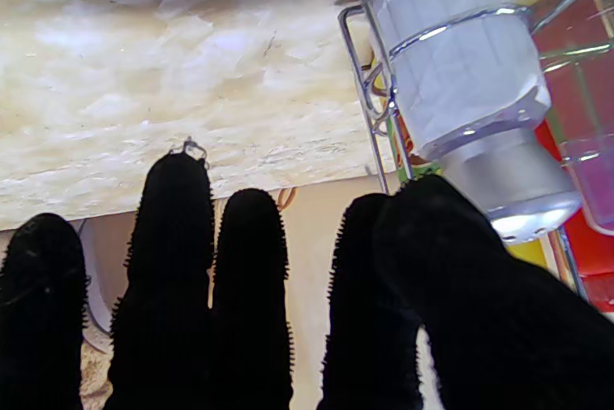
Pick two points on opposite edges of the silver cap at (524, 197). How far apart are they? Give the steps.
Actual size ≈ 3.4 cm
Edge pixels: (476, 138), (551, 230)
Size in pixels = √((551 - 476)² + (230 - 138)²) = 119 px
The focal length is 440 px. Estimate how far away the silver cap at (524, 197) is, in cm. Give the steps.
Depth = focal length · actual size / size in pixels = 440 · 3.4 / 119 = 12.6 cm
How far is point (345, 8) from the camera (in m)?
0.167
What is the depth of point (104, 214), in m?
0.397
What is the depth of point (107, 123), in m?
0.223
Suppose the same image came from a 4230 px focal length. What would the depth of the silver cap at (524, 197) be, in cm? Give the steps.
Depth = focal length · actual size / size in pixels = 4230 · 3.4 / 119 = 120.9 cm
